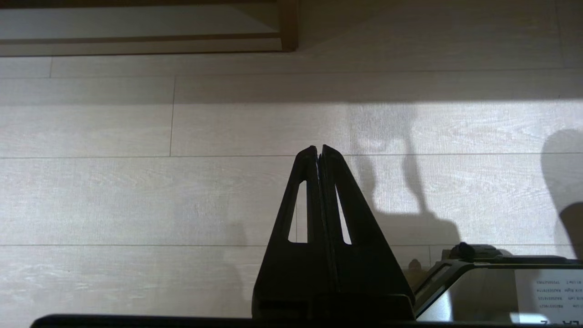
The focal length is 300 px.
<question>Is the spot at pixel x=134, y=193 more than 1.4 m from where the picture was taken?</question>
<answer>Nope</answer>
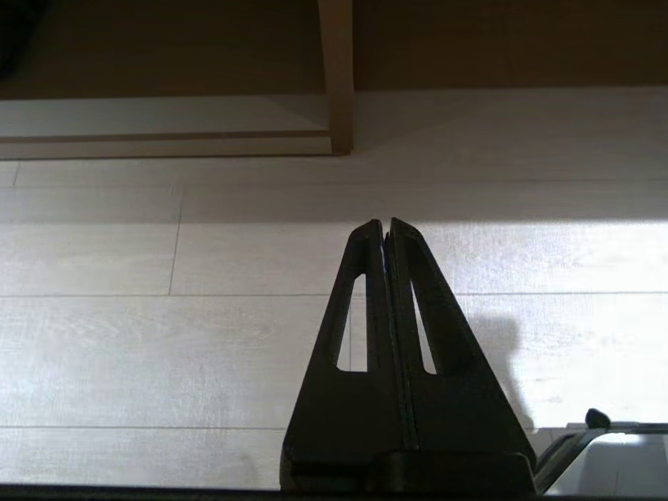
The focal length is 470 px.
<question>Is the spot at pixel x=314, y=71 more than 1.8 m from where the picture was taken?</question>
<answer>Nope</answer>
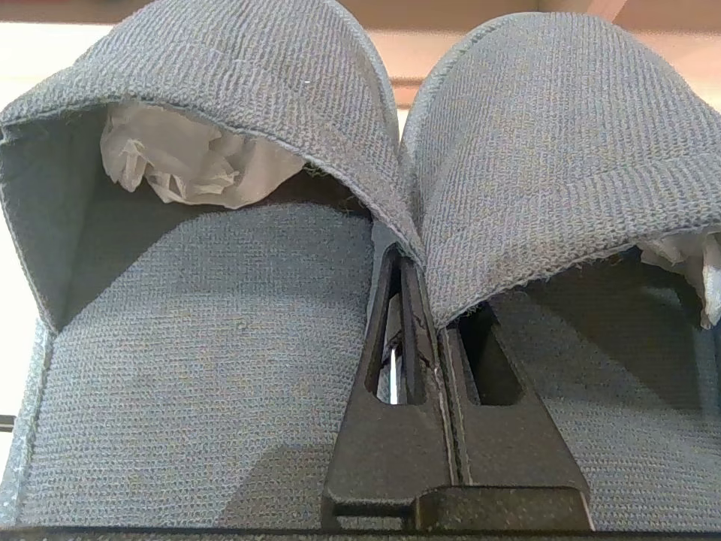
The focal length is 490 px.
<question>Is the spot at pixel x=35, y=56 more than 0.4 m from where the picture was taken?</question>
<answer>Yep</answer>
